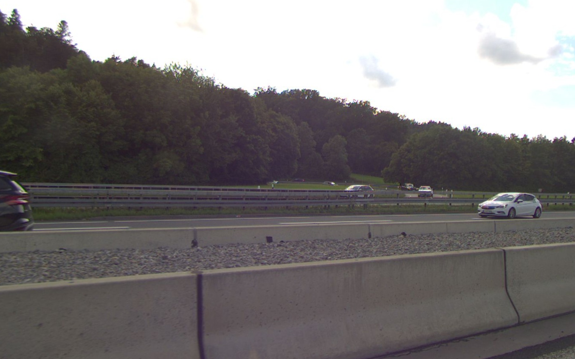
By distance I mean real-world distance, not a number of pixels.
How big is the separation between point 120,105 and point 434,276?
49997 millimetres

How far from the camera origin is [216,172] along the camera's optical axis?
61898 millimetres

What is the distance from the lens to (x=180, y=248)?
5144 millimetres

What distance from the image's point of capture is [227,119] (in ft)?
179

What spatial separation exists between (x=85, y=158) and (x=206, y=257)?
4261 centimetres

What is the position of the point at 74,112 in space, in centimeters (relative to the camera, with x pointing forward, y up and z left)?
(4227, 651, 2159)

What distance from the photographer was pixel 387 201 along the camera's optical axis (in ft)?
96.2

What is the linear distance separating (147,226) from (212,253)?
1.08 meters

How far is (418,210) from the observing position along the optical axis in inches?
1003

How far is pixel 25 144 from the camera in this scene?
39.9 metres

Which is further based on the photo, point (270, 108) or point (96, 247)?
point (270, 108)

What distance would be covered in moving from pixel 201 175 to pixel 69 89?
18.0 metres

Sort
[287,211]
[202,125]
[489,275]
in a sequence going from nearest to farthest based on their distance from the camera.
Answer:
[489,275], [287,211], [202,125]

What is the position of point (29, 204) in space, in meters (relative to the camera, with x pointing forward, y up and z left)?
(7.42, -0.43, 4.63)

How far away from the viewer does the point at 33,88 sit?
40.5 m

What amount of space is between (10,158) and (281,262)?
4458 centimetres

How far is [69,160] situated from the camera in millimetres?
41911

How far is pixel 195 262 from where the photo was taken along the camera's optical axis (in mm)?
4405

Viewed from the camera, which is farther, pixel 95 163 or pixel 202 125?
pixel 202 125

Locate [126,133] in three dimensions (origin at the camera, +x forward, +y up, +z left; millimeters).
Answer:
(54047, 5702, 20807)

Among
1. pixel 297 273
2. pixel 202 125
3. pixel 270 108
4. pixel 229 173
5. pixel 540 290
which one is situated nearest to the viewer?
pixel 297 273

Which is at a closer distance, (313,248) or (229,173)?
(313,248)

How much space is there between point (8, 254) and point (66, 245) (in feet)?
2.08
